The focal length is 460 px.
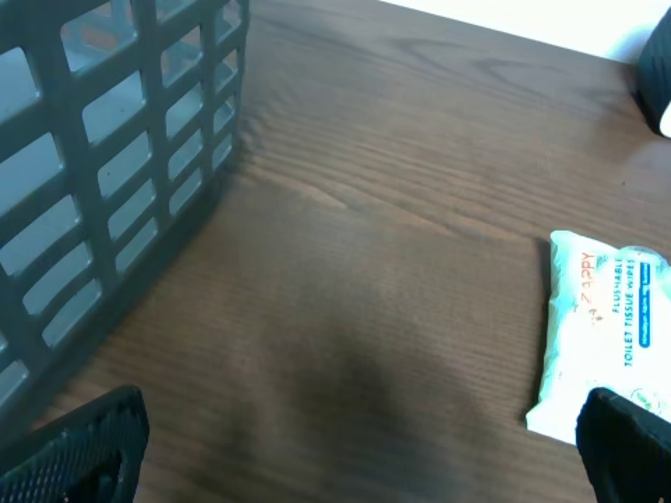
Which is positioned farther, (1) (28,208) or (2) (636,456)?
(1) (28,208)

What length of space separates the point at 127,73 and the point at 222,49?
0.215 feet

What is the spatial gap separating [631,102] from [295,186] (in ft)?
1.22

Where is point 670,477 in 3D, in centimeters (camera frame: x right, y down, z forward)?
(5.0, 3.4, 6.4)

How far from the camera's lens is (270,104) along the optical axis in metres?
0.36

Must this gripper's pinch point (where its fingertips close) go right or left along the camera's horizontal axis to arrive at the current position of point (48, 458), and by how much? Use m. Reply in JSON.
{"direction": "left", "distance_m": 0.049}

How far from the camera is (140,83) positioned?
157 millimetres

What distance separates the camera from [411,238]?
285 millimetres

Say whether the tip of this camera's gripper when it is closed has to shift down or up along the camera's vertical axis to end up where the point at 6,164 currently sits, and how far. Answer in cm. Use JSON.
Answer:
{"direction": "up", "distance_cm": 5.7}

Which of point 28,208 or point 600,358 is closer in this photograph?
point 28,208

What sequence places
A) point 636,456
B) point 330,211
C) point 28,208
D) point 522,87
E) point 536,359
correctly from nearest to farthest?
point 636,456 < point 28,208 < point 536,359 < point 330,211 < point 522,87

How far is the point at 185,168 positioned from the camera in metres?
0.20

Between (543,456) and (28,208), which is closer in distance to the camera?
(28,208)

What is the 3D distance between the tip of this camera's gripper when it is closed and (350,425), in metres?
0.12

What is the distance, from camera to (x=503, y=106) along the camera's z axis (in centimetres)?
40.3

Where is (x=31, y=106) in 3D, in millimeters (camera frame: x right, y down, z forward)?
(-72, -35, 112)

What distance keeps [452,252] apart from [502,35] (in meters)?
0.35

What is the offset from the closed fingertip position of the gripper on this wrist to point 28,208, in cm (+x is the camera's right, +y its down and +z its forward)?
(-8.6, -4.5, 3.0)

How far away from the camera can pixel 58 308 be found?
0.523 feet

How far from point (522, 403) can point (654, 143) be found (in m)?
0.32

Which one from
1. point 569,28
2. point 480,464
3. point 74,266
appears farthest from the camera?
point 569,28

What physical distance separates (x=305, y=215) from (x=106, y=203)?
0.14 meters

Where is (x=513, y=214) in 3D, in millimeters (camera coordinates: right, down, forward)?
(125, -26, 312)

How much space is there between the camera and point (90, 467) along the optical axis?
0.08 meters

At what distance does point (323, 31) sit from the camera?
44.9 cm

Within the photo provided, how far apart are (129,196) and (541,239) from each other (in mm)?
251

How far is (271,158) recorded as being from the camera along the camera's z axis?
317 mm
